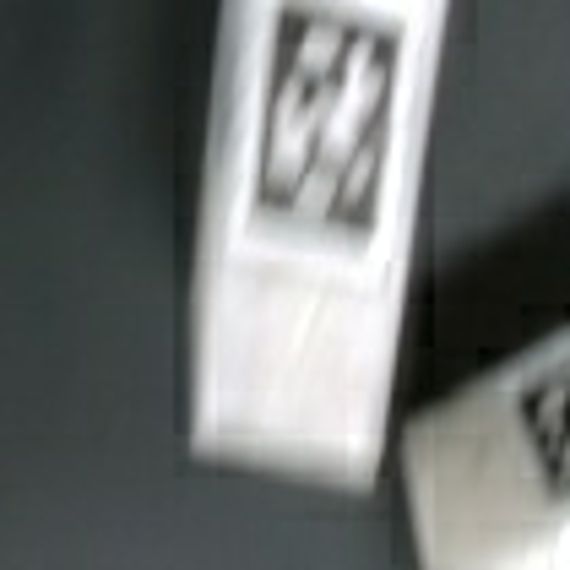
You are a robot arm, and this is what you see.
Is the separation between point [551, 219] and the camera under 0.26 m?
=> yes
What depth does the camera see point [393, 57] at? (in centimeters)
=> It's roughly 13.3 cm from the lens.
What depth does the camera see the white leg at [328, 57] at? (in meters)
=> Somewhere near 0.132 m.
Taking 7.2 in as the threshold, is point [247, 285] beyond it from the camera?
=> no
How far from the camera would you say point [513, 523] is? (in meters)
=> Around 0.156 m.
